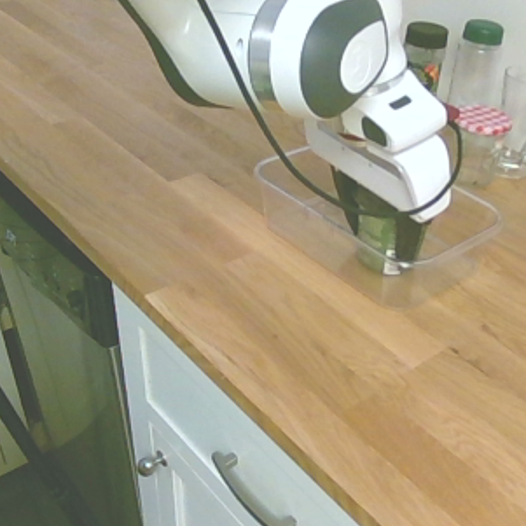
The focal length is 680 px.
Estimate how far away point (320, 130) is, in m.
0.718
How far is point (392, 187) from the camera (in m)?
0.654
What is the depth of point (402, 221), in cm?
68.5
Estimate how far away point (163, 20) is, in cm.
50.8
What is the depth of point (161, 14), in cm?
50.3
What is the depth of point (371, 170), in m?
0.671
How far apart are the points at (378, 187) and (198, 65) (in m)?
0.219
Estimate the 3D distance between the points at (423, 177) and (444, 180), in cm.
2.6
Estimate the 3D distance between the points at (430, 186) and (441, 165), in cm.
2.1
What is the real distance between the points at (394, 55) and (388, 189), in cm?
12.7
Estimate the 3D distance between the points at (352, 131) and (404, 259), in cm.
16.4
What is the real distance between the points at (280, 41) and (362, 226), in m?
0.327
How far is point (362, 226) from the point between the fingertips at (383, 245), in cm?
4.0
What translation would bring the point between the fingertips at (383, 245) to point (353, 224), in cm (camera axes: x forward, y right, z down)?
1.1, -3.4, -2.5
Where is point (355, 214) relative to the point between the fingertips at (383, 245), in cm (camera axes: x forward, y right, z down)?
0.4, -3.2, -3.6
